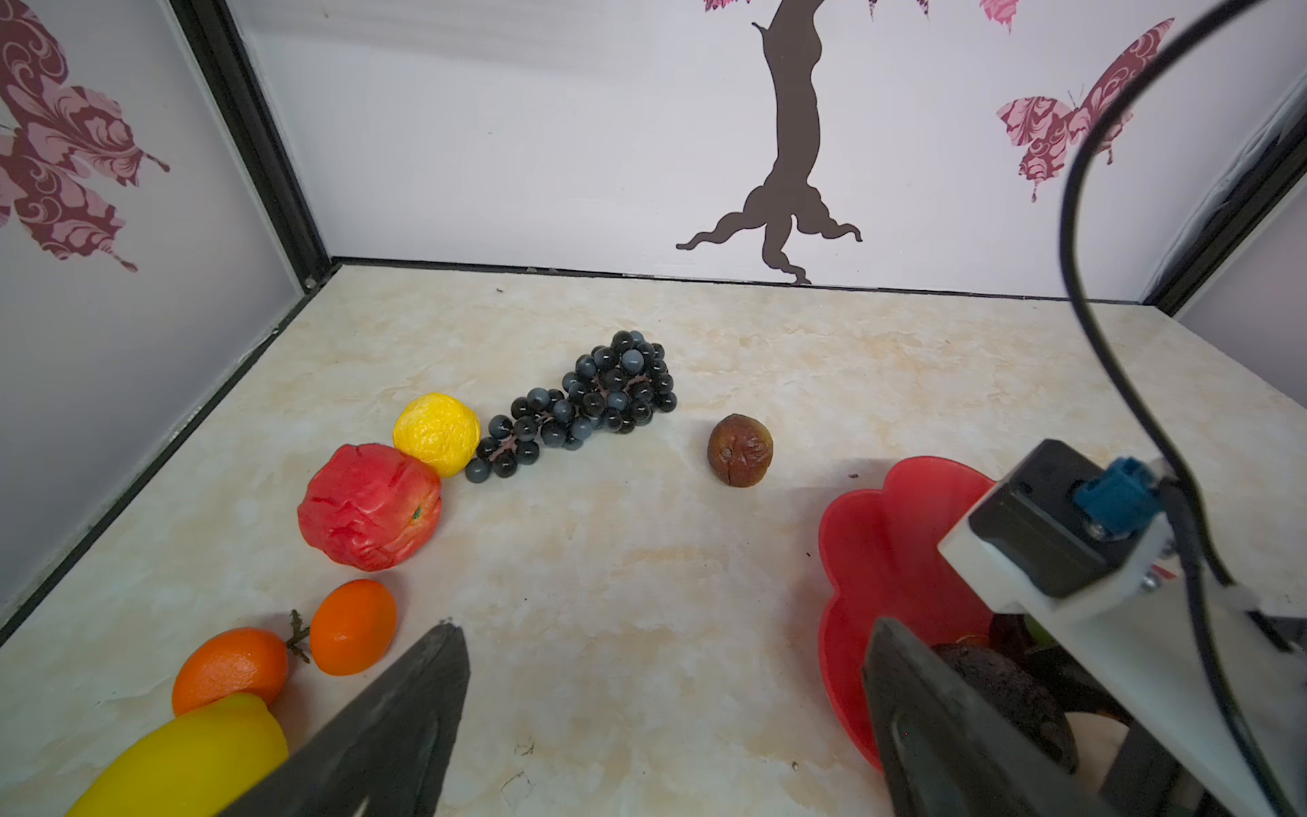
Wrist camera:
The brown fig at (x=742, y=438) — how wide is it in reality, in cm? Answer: 4.7 cm.
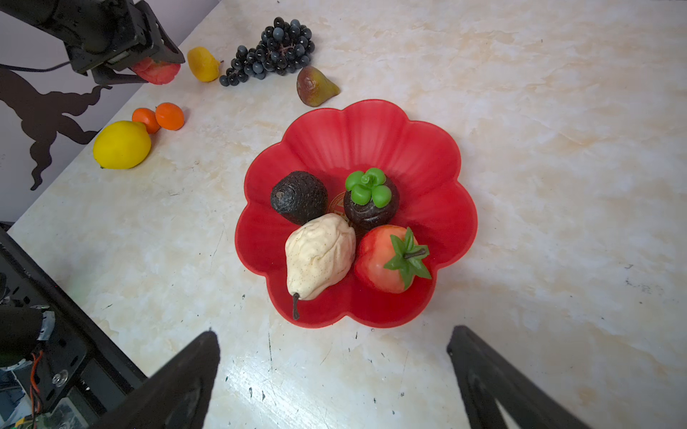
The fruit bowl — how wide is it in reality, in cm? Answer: 24.6 cm.
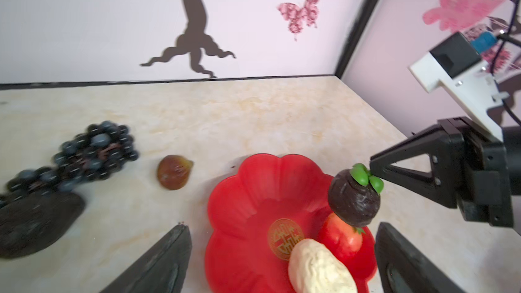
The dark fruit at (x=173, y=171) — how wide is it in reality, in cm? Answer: 4.7 cm.
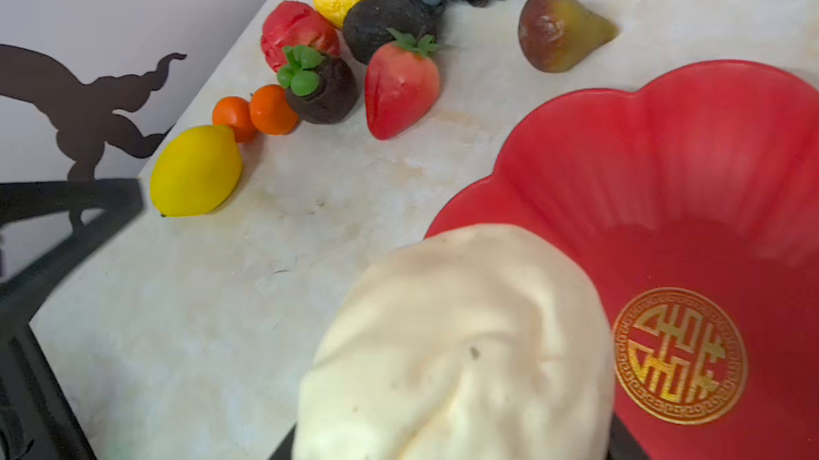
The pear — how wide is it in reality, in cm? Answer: 5.3 cm.
